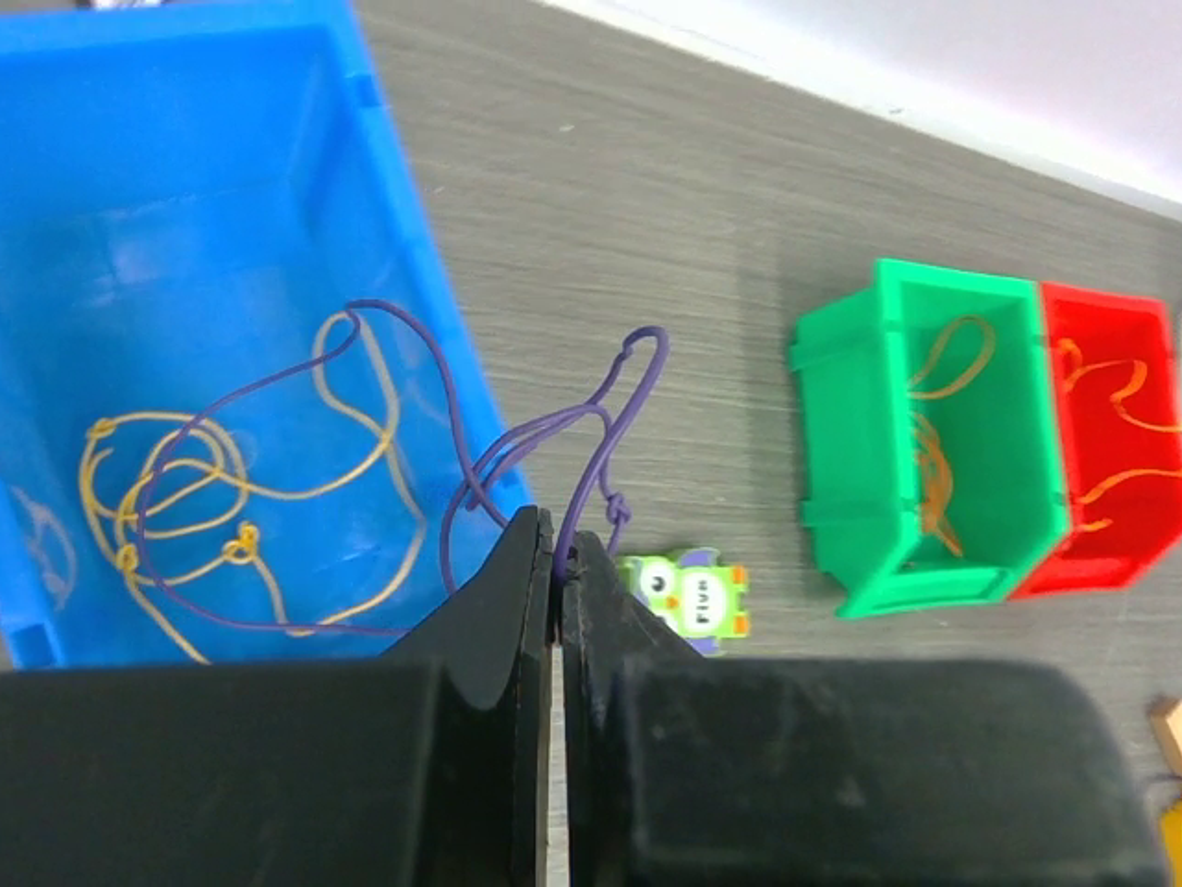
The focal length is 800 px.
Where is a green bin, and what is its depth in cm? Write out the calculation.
Location: (870, 337)
Edges: (908, 264), (945, 605)
Size in the image = √((945 − 908)² + (605 − 264)²) = 343 px
Real size ≈ 18.9 cm
Distance = focal length × real size ÷ size in the image = 800 × 18.9 ÷ 343 = 44.1 cm
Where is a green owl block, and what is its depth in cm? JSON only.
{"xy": [691, 590], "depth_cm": 39.5}
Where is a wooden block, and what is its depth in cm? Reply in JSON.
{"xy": [1175, 729], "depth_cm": 54.2}
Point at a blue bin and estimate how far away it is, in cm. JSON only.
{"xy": [126, 193], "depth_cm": 31.4}
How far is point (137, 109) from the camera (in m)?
0.267
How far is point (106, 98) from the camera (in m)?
0.256
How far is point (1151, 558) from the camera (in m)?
0.497
